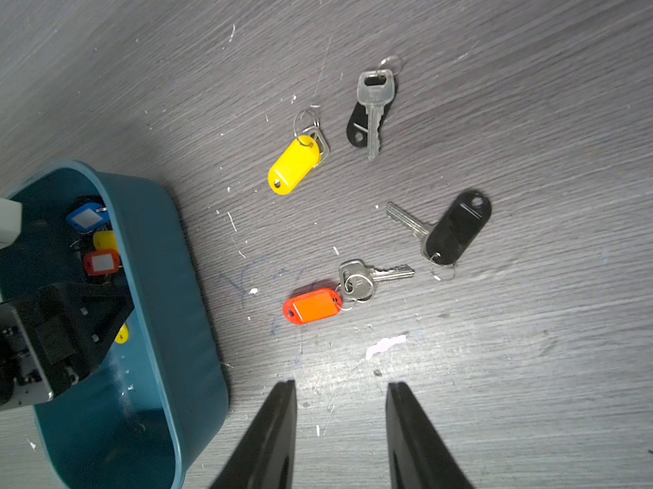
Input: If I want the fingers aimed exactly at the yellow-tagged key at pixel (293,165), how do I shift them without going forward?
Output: Shift 43mm to the left and 23mm up.
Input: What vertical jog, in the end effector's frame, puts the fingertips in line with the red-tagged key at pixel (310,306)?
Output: You'd move 67mm down.
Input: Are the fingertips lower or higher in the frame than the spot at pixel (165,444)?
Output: The fingertips are higher in the frame.
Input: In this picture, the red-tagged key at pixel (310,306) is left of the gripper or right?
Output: Left, that's it.
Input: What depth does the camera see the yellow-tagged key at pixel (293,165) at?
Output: About 221mm.
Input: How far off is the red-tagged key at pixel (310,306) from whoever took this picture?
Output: It's 229mm away.
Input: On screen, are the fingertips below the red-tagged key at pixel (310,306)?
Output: Yes.
